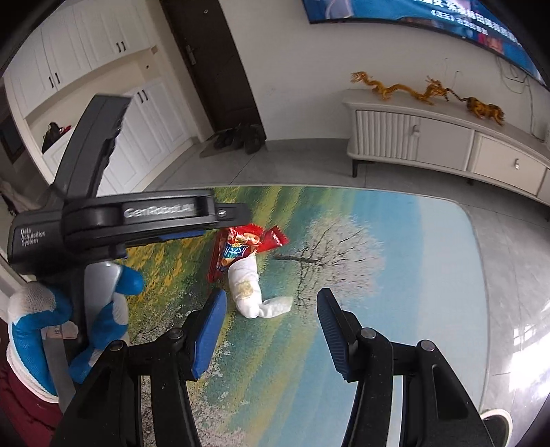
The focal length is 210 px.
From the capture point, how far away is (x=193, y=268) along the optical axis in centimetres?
26.6

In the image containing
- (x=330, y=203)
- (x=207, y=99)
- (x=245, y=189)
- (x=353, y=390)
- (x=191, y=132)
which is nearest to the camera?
(x=353, y=390)

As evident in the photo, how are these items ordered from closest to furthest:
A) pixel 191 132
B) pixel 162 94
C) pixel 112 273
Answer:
pixel 112 273
pixel 162 94
pixel 191 132

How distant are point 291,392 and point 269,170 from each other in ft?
4.10

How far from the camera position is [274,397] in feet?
0.47

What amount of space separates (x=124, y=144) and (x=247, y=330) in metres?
1.95

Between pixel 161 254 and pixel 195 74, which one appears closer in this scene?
pixel 161 254

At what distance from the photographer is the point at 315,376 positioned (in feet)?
0.49

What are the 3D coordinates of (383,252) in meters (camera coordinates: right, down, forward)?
(0.120, 0.015, 0.205)

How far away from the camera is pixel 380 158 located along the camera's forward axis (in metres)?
0.86

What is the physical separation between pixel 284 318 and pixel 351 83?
1174mm

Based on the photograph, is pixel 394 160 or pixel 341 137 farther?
pixel 341 137

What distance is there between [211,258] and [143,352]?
21.0cm

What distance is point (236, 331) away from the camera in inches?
7.69

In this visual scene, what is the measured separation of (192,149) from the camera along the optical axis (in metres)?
2.00

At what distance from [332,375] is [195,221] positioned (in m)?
0.16

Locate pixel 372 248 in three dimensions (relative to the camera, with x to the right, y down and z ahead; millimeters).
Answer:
(110, 10, 212)

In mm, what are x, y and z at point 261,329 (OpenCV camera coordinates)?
(-9, 87, 191)

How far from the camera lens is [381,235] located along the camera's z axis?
21.9 centimetres

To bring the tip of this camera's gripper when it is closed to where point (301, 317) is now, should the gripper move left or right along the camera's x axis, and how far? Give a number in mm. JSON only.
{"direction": "right", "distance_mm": 27}

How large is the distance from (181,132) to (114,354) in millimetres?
2382

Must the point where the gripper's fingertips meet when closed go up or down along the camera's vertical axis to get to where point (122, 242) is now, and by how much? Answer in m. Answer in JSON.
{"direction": "up", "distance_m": 0.035}

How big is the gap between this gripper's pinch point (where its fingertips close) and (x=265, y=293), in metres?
0.09

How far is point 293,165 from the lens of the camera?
1.23m

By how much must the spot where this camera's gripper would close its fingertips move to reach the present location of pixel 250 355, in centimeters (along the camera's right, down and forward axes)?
(-2.1, 7.2, 4.7)

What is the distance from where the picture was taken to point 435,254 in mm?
181
